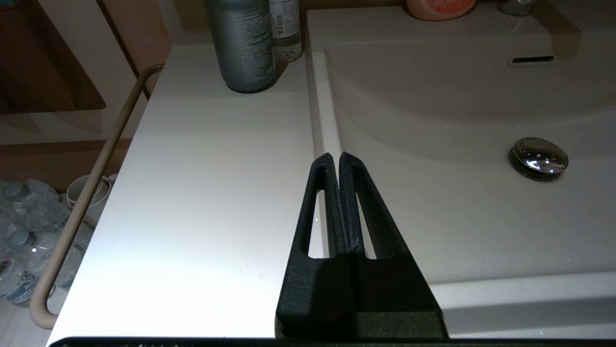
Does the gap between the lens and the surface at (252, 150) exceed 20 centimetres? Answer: yes
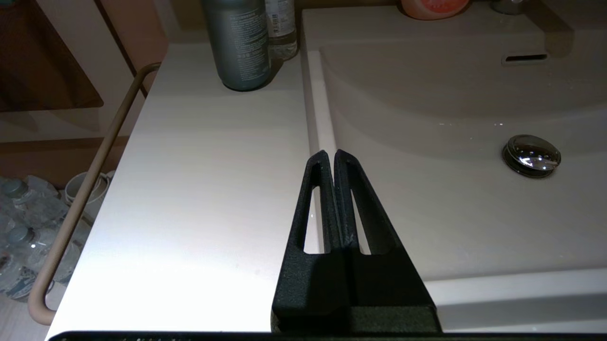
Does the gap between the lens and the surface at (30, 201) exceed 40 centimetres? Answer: yes
